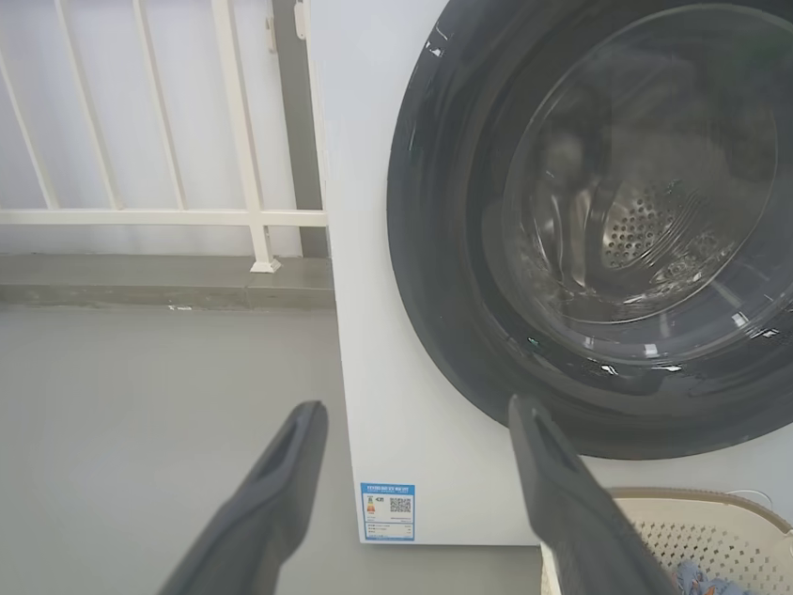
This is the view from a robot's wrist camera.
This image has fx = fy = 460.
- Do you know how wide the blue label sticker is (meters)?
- 0.065 metres
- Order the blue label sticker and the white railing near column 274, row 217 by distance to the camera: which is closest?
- the blue label sticker
